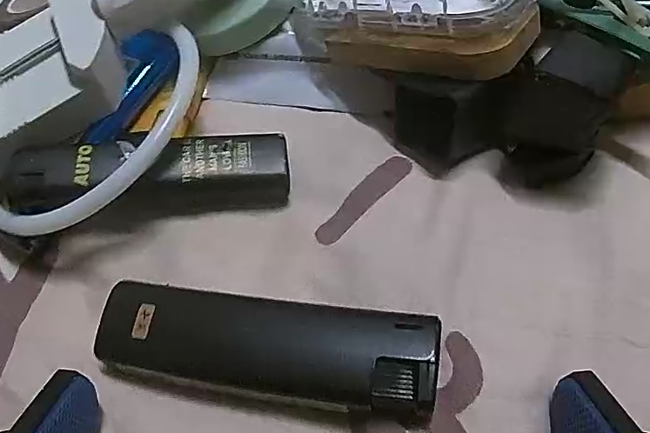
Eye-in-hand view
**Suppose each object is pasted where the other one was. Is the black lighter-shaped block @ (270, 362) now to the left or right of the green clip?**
right

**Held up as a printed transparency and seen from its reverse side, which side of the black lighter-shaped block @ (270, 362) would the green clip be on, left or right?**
left

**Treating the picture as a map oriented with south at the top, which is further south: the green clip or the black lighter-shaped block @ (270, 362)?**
the green clip

